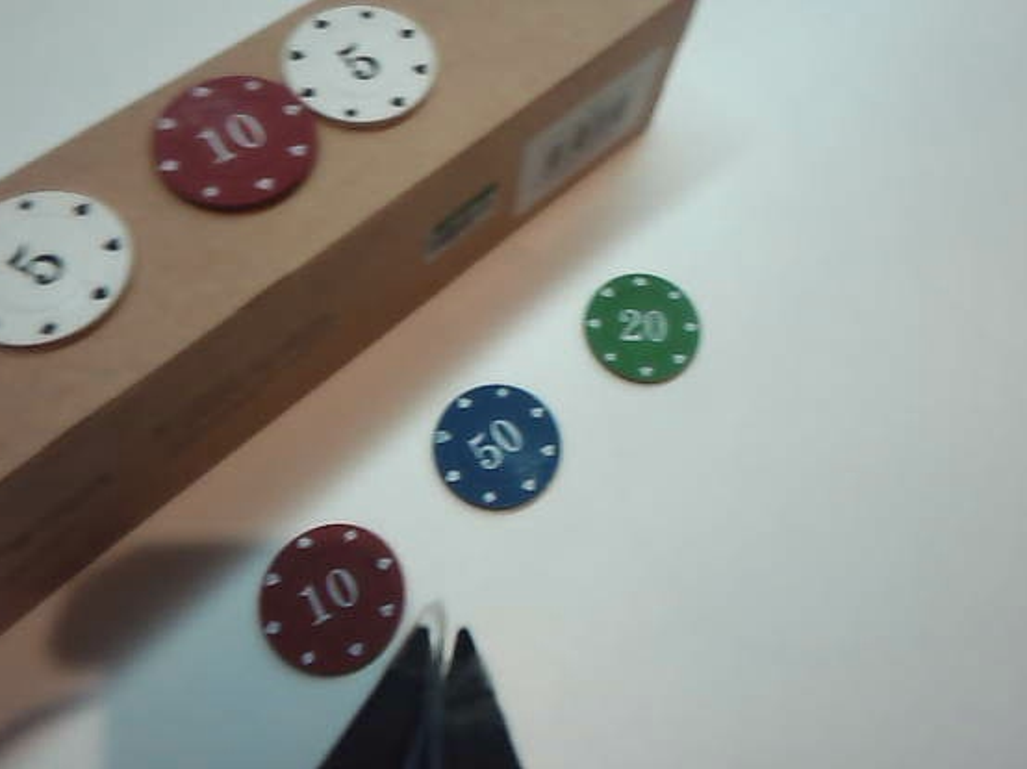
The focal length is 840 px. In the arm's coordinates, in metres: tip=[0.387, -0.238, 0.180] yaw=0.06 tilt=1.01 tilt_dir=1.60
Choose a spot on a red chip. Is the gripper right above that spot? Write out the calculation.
Red chip: pixel (332, 588)
Going straight down, the gripper lands at: (449, 733)
Gap right in the picture ≈ -0.034 m
Gap up in the picture ≈ 0.034 m
Picture right, in the arm's axes = (cos(yaw), sin(yaw)) = (cos(0.06), sin(0.06)) = (0.998, 0.060)
Picture up, in the arm's axes = (-sin(yaw), cos(yaw)) = (-0.060, 0.998)
Move = gap right * picture right + gap up * picture up = -0.034 * (0.998, 0.060) + 0.034 * (-0.060, 0.998) = (-0.036, 0.032) m
Target = tip + move = (0.387, -0.238) + (-0.036, 0.032) = (0.351, -0.206) m
Distance to move = sqrt((-0.036)^2 + 0.032^2) = 0.048 m
Lined up (within 0.02 m)? 0.048 >= 0.02, so no
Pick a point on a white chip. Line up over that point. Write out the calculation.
White chip: pixel (32, 273)
Going straight down, the gripper lands at: (449, 733)
Gap right in the picture ≈ -0.095 m
Gap up in the picture ≈ 0.084 m
Picture right, in the arm's axes = (cos(yaw), sin(yaw)) = (cos(0.06), sin(0.06)) = (0.998, 0.060)
Picture up, in the arm's axes = (-sin(yaw), cos(yaw)) = (-0.060, 0.998)
Move = gap right * picture right + gap up * picture up = -0.095 * (0.998, 0.060) + 0.084 * (-0.060, 0.998) = (-0.100, 0.078) m
Target = tip + move = (0.387, -0.238) + (-0.100, 0.078) = (0.287, -0.160) m
Distance to move = sqrt((-0.100)^2 + 0.078^2) = 0.127 m
Lined up to begin with (within 0.02 m)? 0.127 >= 0.02, so no
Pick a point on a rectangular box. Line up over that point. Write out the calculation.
Rectangular box: pixel (551, 4)
Going straight down, the gripper lands at: (449, 733)
Gap right in the picture ≈ 0.018 m
Gap up in the picture ≈ 0.180 m
Picture right, in the arm's axes = (cos(yaw), sin(yaw)) = (cos(0.06), sin(0.06)) = (0.998, 0.060)
Picture up, in the arm's axes = (-sin(yaw), cos(yaw)) = (-0.060, 0.998)
Move = gap right * picture right + gap up * picture up = 0.018 * (0.998, 0.060) + 0.180 * (-0.060, 0.998) = (0.007, 0.181) m
Target = tip + move = (0.387, -0.238) + (0.007, 0.181) = (0.394, -0.057) m
Distance to move = sqrt(0.007^2 + 0.181^2) = 0.181 m
Lined up to begin with (within 0.02 m)? 0.181 >= 0.02, so no
